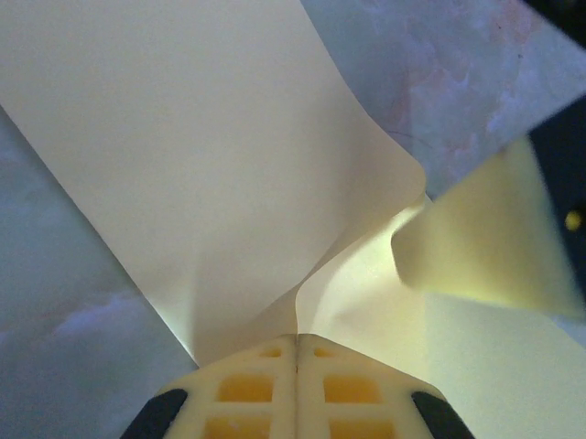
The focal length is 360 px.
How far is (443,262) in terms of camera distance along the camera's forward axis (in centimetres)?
8.1

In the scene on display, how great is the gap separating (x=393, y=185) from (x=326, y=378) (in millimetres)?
80

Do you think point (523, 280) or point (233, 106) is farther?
point (233, 106)

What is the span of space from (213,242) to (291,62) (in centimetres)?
7.0

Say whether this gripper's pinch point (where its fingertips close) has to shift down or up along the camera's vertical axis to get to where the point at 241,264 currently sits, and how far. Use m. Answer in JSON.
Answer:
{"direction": "up", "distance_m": 0.017}

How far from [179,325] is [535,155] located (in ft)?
0.279

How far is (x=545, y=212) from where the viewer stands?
65mm

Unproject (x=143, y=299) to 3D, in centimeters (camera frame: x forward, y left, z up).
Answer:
(8.6, 3.6, -1.9)

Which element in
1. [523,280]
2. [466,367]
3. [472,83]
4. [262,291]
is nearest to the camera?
[523,280]

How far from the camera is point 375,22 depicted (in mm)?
151

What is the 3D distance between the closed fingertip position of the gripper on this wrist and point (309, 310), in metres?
0.010

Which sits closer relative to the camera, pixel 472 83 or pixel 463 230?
pixel 463 230

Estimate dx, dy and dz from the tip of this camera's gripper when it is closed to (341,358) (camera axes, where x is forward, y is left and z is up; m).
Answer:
(-0.018, -0.009, 0.000)

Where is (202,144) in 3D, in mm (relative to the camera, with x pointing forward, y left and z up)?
(103, 26, 21)

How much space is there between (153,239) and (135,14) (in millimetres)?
67

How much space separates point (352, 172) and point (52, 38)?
0.094 meters

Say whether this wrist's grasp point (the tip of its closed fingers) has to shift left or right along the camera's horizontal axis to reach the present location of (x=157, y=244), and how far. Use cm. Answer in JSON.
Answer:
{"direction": "left", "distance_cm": 3.5}

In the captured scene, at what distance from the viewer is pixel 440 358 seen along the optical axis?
11.9 centimetres

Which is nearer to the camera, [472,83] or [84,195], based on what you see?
[84,195]

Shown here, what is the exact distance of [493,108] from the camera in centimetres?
17.2

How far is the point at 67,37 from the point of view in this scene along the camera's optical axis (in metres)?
0.094

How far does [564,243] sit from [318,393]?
5.1 cm

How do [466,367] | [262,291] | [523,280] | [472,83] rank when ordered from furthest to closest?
[472,83] > [466,367] > [262,291] > [523,280]

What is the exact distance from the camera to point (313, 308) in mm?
104

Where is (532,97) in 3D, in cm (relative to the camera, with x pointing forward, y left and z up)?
(19.2, -12.9, 6.6)

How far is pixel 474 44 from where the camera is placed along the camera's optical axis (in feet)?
0.591

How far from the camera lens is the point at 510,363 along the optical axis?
0.133 meters
